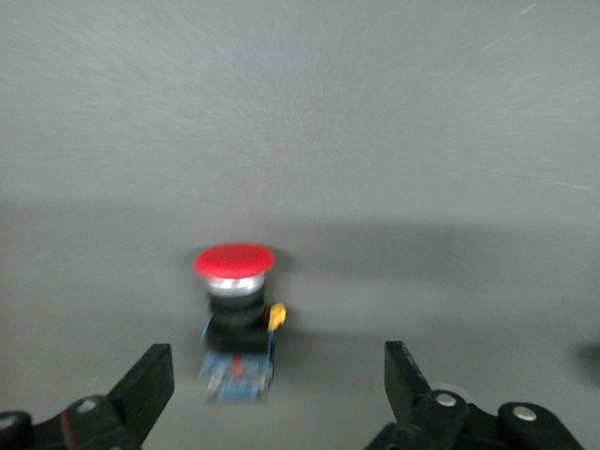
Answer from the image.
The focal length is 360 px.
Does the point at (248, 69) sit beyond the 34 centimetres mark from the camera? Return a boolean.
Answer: false
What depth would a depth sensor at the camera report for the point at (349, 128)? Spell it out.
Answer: nineteen centimetres
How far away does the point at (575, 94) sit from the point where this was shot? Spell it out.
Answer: nineteen centimetres
